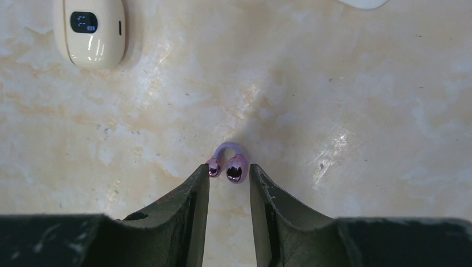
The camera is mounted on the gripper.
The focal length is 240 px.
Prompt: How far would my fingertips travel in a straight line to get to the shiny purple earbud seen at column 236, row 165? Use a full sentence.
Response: From the fingertips, the distance to the shiny purple earbud seen at column 236, row 165 comes to 0.8cm.

